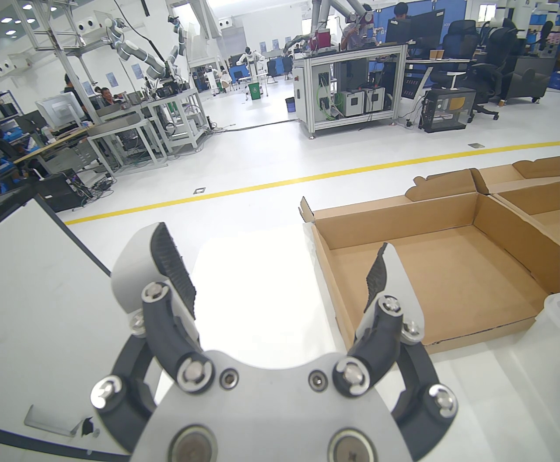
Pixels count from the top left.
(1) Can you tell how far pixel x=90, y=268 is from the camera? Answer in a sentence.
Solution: Pixel x=90, y=268 sits about 0.49 metres away.
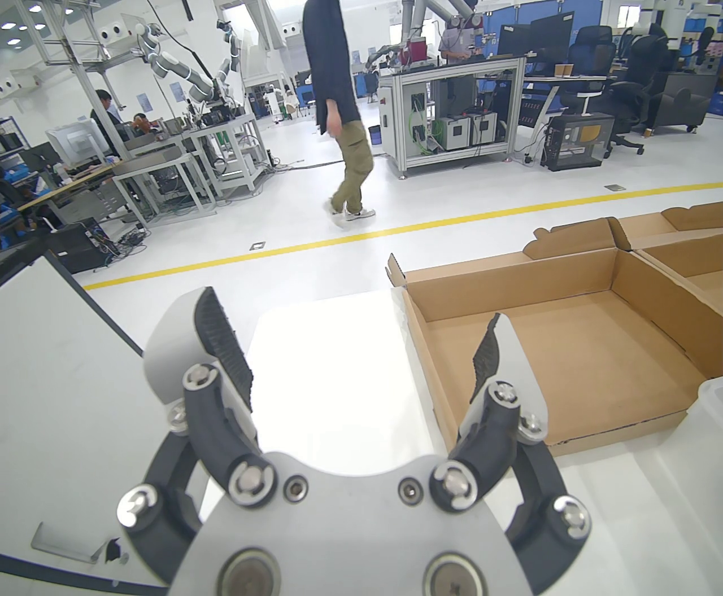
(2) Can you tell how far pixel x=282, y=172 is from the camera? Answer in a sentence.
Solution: Pixel x=282, y=172 sits about 3.96 metres away.
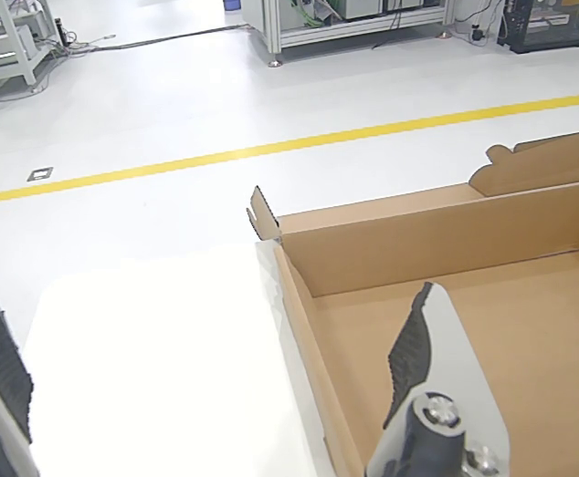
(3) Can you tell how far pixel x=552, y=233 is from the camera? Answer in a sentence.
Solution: Pixel x=552, y=233 sits about 0.45 metres away.
